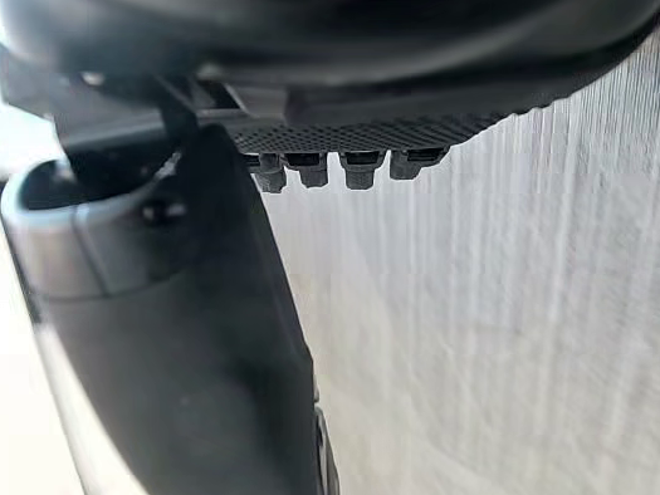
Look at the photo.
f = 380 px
The surface at x=319, y=460 and the surface at x=429, y=54 differ in depth, and the closer of them is the surface at x=429, y=54.
Relative to the camera, the surface at x=587, y=73 sits at a depth of 61 millimeters.
The distance from the camera to the surface at x=358, y=93 is 54 millimeters.
The estimated depth of the surface at x=257, y=351 from the camera is 52 millimeters.
The range from the camera to the surface at x=267, y=488 is 58 millimeters.
In camera coordinates, the surface at x=267, y=121 has a depth of 64 millimeters.
The surface at x=319, y=460 and the surface at x=257, y=351 are 33 millimeters apart.
